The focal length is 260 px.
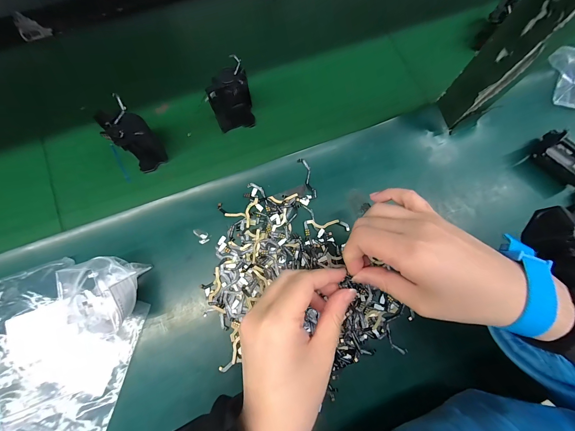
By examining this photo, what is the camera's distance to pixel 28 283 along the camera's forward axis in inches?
11.20

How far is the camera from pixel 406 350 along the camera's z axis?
0.945 ft

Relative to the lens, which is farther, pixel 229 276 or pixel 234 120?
pixel 234 120

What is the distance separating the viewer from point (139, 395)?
0.884ft

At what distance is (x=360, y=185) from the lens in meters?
0.327

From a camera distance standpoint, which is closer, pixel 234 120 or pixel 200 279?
pixel 200 279

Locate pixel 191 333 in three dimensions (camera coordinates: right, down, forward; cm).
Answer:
(-10.5, 12.9, 28.4)

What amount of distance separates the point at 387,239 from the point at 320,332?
84mm

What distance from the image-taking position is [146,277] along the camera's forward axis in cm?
29.4

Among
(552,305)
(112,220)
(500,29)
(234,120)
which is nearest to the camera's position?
(552,305)

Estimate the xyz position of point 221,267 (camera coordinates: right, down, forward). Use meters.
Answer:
(-0.075, 0.059, 0.296)

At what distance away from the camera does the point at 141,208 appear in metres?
0.306

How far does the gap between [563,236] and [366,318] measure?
0.590 feet

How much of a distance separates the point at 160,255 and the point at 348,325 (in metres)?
0.224

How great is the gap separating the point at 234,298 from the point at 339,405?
157 millimetres

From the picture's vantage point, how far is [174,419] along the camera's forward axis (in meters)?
0.264

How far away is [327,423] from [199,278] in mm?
199

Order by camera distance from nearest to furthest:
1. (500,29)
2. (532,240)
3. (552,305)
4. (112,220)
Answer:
(552,305)
(532,240)
(500,29)
(112,220)

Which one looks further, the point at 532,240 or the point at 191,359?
the point at 191,359

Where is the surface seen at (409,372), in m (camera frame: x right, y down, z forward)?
(0.134, 0.173, 0.288)

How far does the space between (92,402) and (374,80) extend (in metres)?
0.513

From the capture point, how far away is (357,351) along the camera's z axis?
0.915 ft

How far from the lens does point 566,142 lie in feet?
1.131
